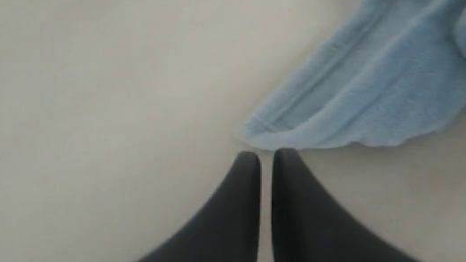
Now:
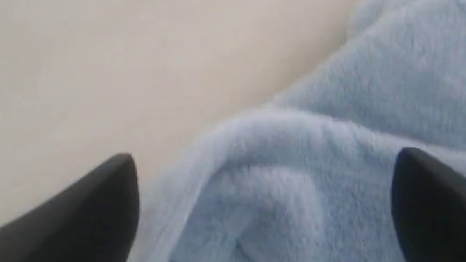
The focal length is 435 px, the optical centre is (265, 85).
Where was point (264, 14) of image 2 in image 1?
[141, 121]
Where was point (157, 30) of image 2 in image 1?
[58, 147]
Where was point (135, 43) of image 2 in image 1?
[41, 161]
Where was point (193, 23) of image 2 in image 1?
[86, 137]
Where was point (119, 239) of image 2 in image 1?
on the gripper
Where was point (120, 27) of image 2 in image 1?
[29, 150]
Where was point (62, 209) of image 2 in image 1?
on the gripper
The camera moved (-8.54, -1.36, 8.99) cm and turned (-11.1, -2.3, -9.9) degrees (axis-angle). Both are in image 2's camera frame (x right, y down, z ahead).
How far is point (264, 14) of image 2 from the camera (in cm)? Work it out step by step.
In image 1: (141, 121)
Lens distortion: small
With the camera's turn undone = (141, 121) rotated by (11.1, 2.3, 9.9) degrees = (162, 17)
Disparity in x = 162 - 264 = -102 px
Pixels from centre = 162 - 265 = -103 px
Depth = (focal length * move right - pixels from centre * move ahead) / disparity = (435 * (-8.54) - (-103) * 8.99) / (-102) = (-3714.9 - (-925.97)) / (-102) = -2788.93 / (-102) = 27.3 cm
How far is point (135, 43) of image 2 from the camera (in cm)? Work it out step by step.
In image 1: (41, 161)
Lens distortion: small
With the camera's turn undone = (41, 161) rotated by (11.1, 2.3, 9.9) degrees = (62, 39)
Disparity in x = 62 - 135 = -73 px
Pixels from centre = 62 - 265 = -203 px
Depth = (focal length * move right - pixels from centre * move ahead) / disparity = (435 * (-8.54) - (-203) * 8.99) / (-73) = (-3714.9 - (-1824.97)) / (-73) = -1889.93 / (-73) = 25.9 cm
